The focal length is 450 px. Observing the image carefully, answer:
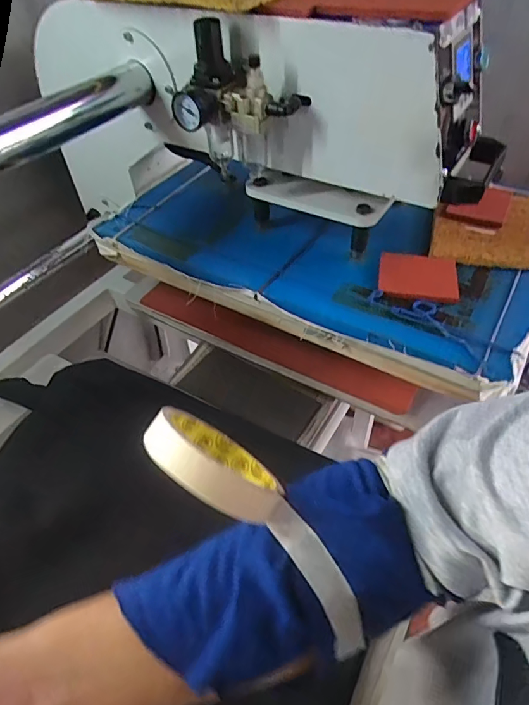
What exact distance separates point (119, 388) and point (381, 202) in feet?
1.310

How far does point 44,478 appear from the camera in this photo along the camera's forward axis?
505 mm

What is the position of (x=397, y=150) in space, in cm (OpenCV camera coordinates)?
(14.0, -21.2, 47.3)

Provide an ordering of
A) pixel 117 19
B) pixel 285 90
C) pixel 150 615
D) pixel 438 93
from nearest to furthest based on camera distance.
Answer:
pixel 150 615, pixel 438 93, pixel 285 90, pixel 117 19

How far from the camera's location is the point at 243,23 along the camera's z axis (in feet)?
1.551

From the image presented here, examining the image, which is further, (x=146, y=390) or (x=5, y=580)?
(x=146, y=390)

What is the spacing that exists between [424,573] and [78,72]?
2.407ft

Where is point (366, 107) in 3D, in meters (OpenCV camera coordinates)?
(0.103, -0.248, 0.454)

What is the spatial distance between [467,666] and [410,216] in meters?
0.434

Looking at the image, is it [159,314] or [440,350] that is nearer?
[440,350]

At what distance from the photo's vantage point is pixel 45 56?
0.636 metres

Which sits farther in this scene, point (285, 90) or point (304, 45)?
point (285, 90)

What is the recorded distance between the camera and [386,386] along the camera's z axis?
581mm

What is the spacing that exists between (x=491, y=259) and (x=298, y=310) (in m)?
0.257

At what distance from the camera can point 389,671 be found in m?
0.360

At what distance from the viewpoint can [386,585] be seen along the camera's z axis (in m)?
0.239

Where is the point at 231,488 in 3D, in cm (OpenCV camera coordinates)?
(-1.7, 7.1, 23.3)

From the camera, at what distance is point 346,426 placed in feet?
3.657

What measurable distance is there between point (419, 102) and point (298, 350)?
0.337 meters

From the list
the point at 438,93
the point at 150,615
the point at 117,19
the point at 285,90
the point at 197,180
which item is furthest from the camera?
the point at 197,180

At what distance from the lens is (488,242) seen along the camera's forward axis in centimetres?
59.0

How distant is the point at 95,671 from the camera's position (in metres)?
0.229

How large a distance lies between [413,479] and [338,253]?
40.7 cm
